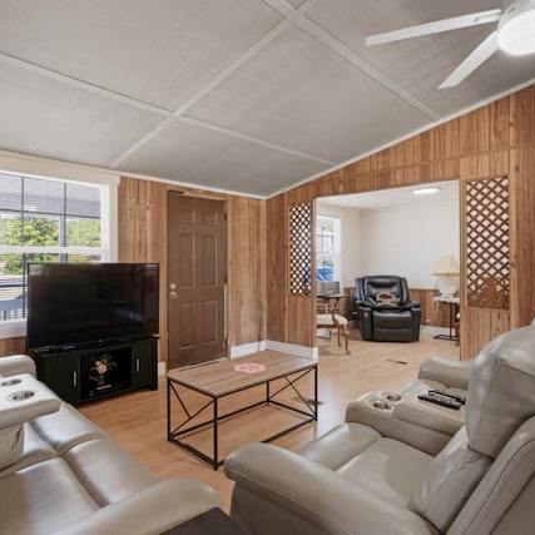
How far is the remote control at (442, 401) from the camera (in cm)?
185.5
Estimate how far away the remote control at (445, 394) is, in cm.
198.3
